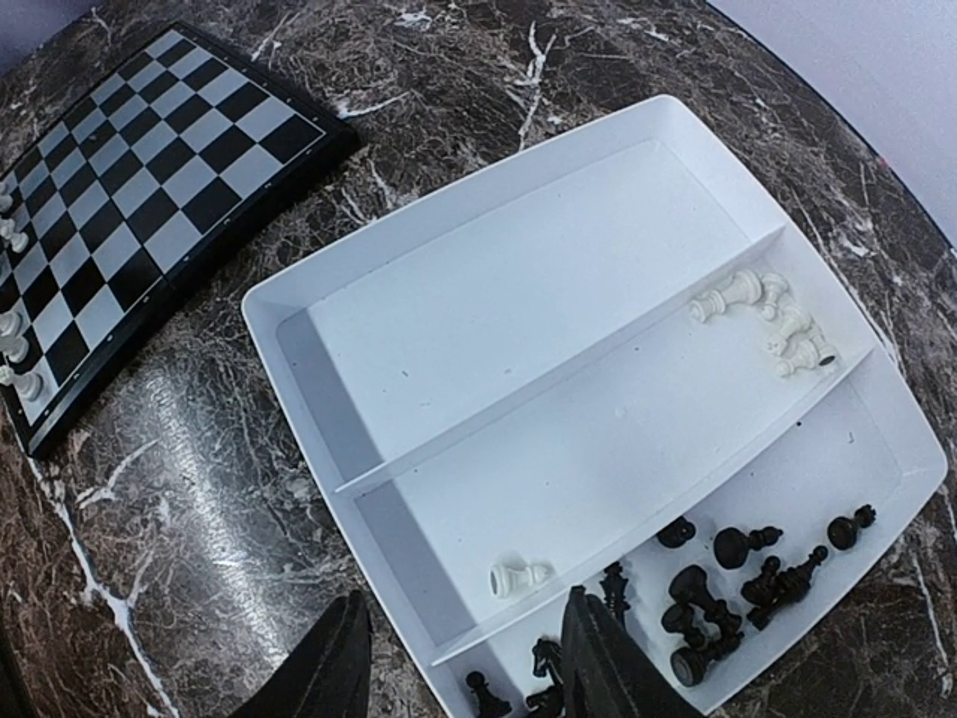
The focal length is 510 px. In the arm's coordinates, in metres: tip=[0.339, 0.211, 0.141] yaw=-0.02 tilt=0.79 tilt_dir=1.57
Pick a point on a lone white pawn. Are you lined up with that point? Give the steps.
Lone white pawn: at (521, 573)
Where the gripper would land, going straight down: (473, 575)
Gap right in the picture ≈ 0.020 m
Gap up in the picture ≈ 0.000 m
Picture right, in the arm's axes = (cos(yaw), sin(yaw)) = (cos(-0.02), sin(-0.02)) = (1.000, -0.020)
Picture up, in the arm's axes = (-sin(yaw), cos(yaw)) = (0.020, 1.000)
Move = gap right × picture right + gap up × picture up = 0.020 × (1.000, -0.020) + 0.000 × (0.020, 1.000) = (0.020, 0.000) m
New position = tip + move = (0.339, 0.211) + (0.020, 0.000) = (0.359, 0.211) m
Distance to move = √(0.020² + 0.000²) = 0.02000 m
Lined up (within 0.02 m)? 0.02000 ≥ 0.02, so no
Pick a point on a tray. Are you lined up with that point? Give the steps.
Tray: at (495, 314)
Where the gripper would land, going straight down: (473, 575)
Gap right in the picture ≈ 0.012 m
Gap up in the picture ≈ 0.124 m
Picture right, in the arm's axes = (cos(yaw), sin(yaw)) = (cos(-0.02), sin(-0.02)) = (1.000, -0.020)
Picture up, in the arm's axes = (-sin(yaw), cos(yaw)) = (0.020, 1.000)
Move = gap right × picture right + gap up × picture up = 0.012 × (1.000, -0.020) + 0.124 × (0.020, 1.000) = (0.014, 0.124) m
New position = tip + move = (0.339, 0.211) + (0.014, 0.124) = (0.353, 0.335) m
Distance to move = √(0.014² + 0.124²) = 0.125 m
Lined up (within 0.02 m)? 0.125 ≥ 0.02, so no
